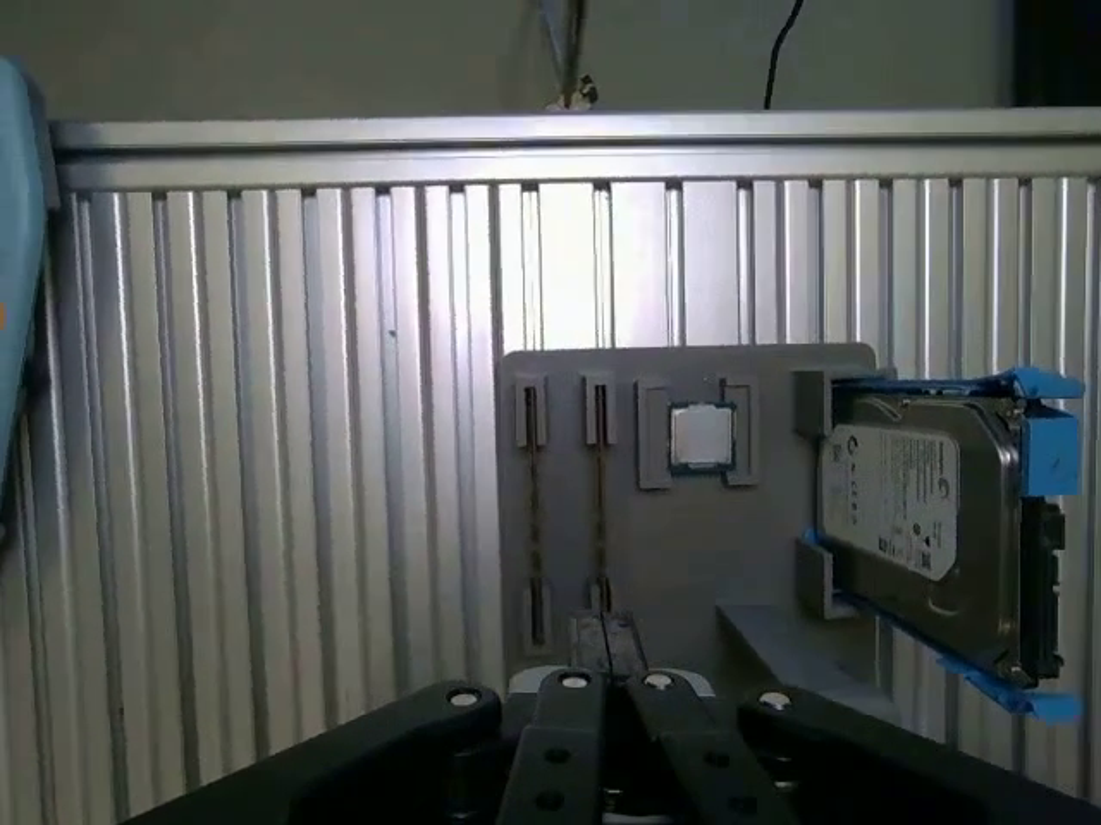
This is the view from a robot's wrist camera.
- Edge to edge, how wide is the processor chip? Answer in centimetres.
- Around 3.4 cm, I'd say.
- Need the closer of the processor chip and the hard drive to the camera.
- The closer one is the hard drive.
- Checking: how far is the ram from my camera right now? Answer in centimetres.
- I'd estimate 36.6 cm.
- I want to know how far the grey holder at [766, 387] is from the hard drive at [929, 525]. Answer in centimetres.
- That's roughly 12.1 cm.
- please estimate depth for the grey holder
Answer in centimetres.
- The camera is 37.0 cm from the grey holder.
